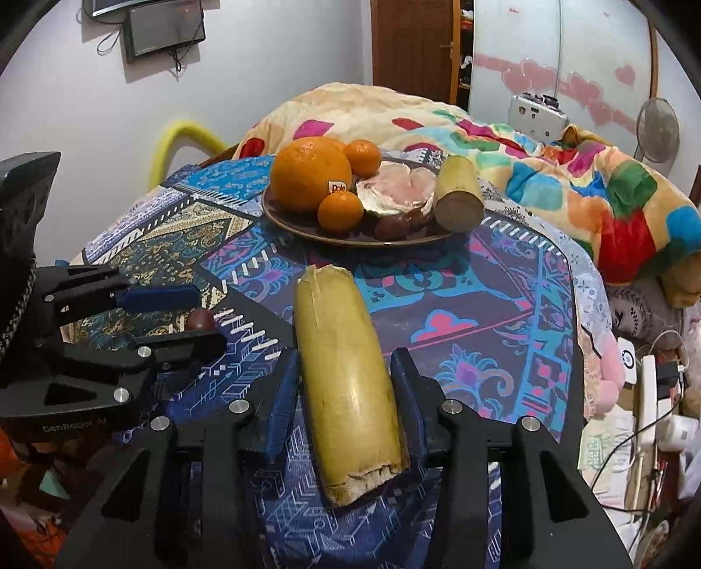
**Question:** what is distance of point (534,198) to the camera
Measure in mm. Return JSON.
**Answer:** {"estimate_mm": 377}

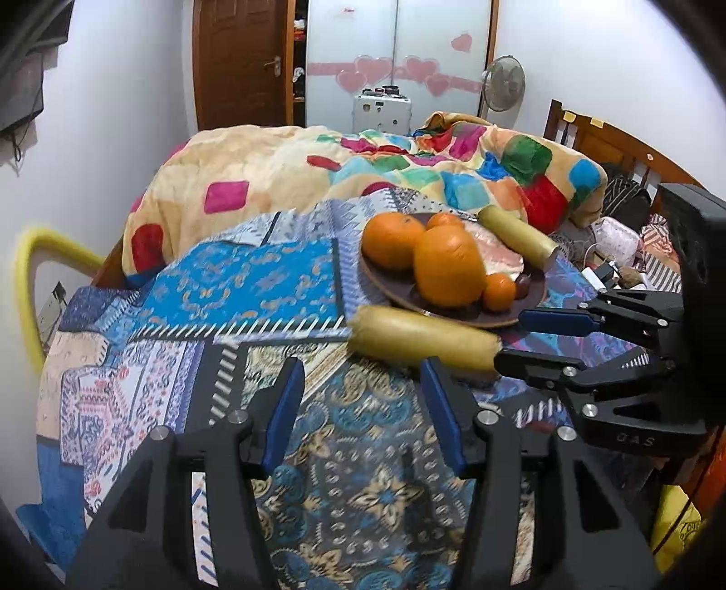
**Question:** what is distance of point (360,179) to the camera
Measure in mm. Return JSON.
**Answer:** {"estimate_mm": 467}

